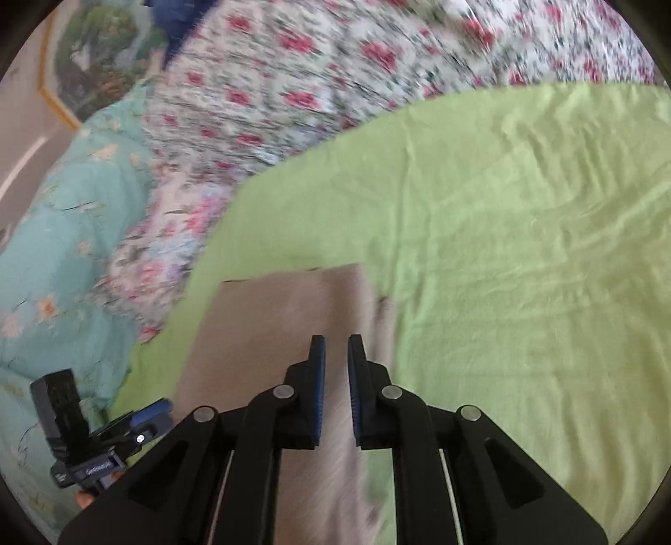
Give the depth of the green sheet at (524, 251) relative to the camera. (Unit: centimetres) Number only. 16.3
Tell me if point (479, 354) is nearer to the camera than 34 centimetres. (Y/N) Y
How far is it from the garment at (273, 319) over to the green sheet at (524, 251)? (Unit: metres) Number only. 0.210
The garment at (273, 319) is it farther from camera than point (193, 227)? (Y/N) N
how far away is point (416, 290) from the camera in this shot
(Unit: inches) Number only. 7.9
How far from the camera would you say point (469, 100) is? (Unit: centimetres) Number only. 24.7
